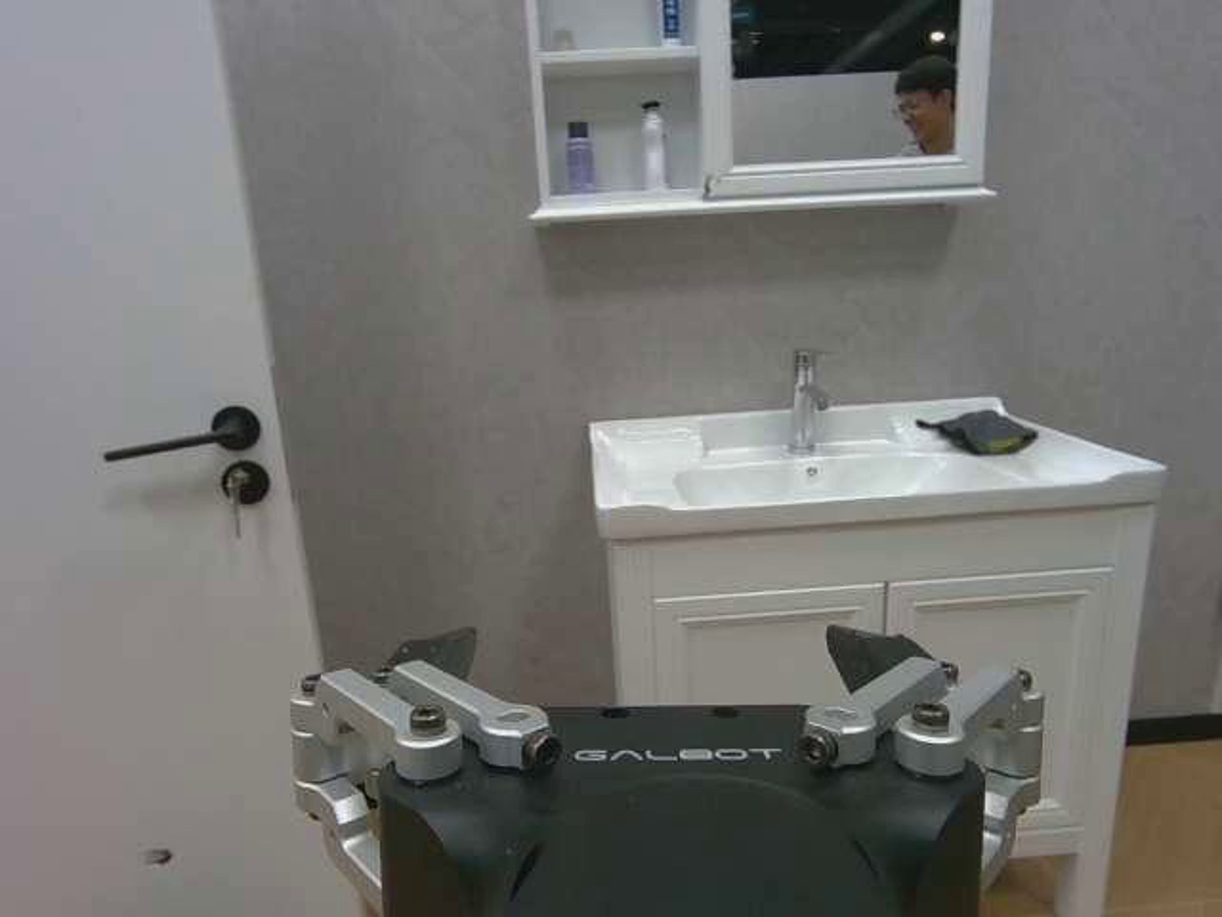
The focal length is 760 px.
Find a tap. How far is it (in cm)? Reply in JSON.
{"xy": [812, 400], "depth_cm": 137.3}
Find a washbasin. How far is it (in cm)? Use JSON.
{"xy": [715, 472], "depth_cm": 134.5}
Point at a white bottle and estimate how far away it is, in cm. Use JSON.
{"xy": [655, 128], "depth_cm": 127.4}
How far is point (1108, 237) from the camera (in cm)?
142.9
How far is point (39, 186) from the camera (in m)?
0.758
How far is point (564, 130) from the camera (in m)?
1.318
